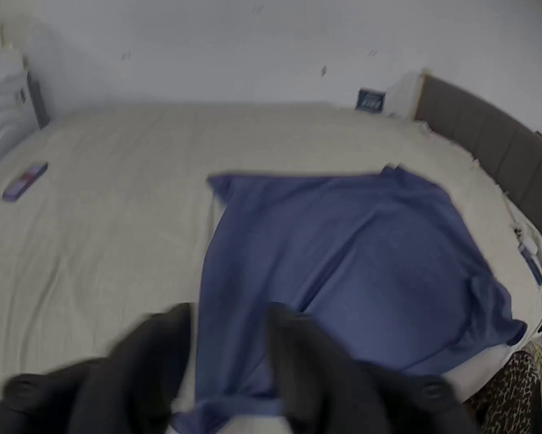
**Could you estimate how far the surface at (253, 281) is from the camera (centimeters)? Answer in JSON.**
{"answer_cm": 30.8}

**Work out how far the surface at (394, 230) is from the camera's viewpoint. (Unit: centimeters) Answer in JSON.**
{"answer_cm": 42.6}

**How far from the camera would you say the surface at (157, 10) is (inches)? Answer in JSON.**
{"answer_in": 25.7}

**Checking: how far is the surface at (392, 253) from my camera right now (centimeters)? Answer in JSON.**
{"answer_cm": 38.3}

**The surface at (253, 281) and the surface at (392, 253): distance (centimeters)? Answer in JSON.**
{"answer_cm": 25.8}

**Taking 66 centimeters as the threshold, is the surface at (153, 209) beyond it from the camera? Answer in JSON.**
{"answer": false}

